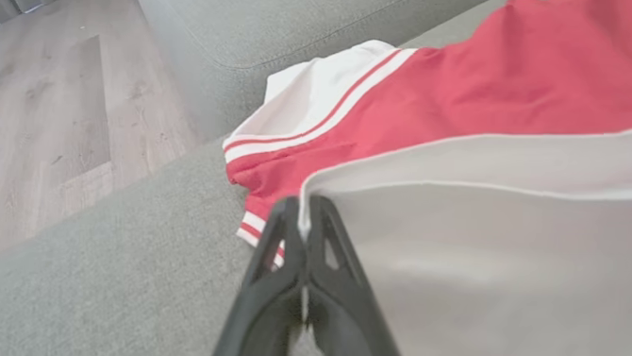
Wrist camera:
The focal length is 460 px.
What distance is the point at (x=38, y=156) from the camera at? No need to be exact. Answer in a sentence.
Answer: From the viewpoint of this photo, the point at (x=38, y=156) is 127 centimetres away.
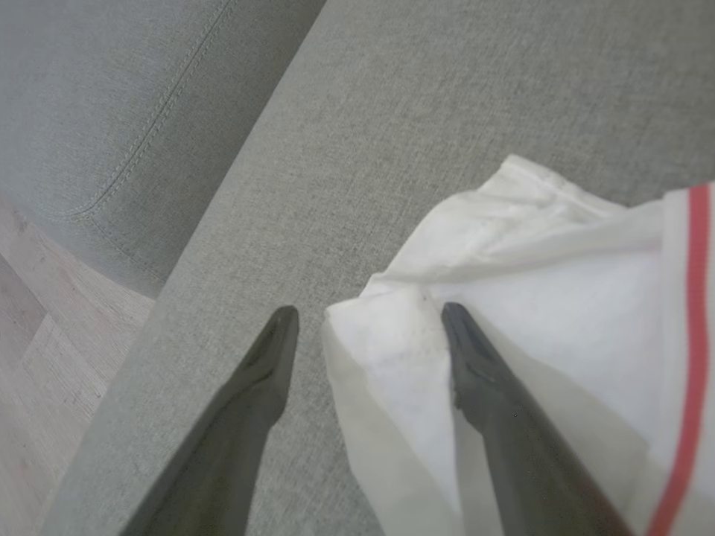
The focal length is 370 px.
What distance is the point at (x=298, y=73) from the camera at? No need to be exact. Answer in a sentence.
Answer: From the viewpoint of this photo, the point at (x=298, y=73) is 18 centimetres away.
